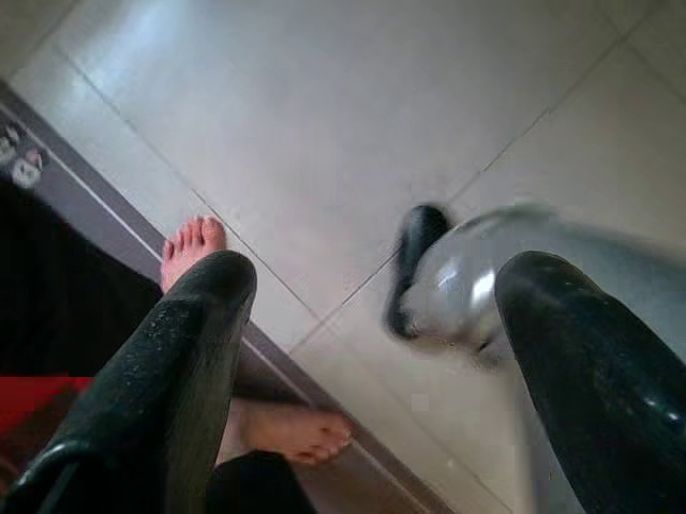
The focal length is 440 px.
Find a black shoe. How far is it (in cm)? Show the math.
Location: (424, 225)
Opposite edges: (393, 332), (432, 206)
Span in pixels = √((432 - 393)² + (332 - 206)²) = 132 px
Real span ≈ 18.8 cm
Depth = focal length · real span / span in pixels = 440 · 18.8 / 132 = 62.7 cm
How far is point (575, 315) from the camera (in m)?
0.072
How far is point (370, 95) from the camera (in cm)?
61.6
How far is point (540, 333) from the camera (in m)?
0.082
